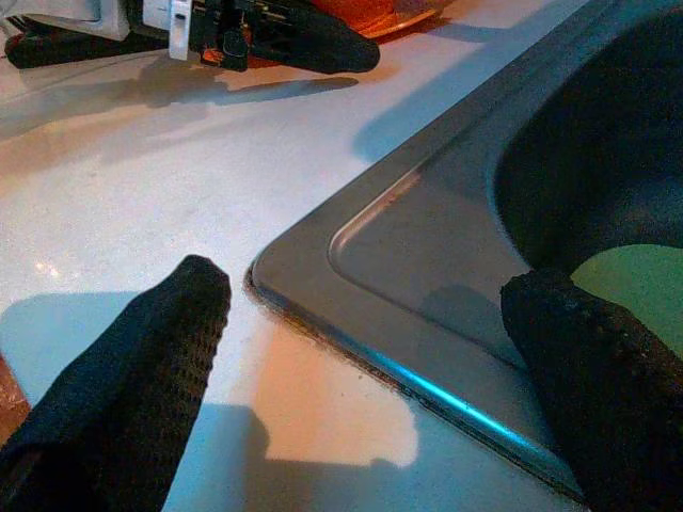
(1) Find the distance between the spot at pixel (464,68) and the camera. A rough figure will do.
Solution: approximately 10 inches
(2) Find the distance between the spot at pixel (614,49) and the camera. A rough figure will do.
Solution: approximately 10 inches
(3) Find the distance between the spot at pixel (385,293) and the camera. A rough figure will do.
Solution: approximately 5 inches
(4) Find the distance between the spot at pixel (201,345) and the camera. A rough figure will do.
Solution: approximately 3 inches
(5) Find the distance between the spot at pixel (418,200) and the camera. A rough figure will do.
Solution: approximately 6 inches
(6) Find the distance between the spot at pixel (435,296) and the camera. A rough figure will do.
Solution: approximately 5 inches
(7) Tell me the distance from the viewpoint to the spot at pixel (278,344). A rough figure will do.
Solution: approximately 5 inches
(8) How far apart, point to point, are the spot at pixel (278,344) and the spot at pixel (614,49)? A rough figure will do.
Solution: approximately 11 inches
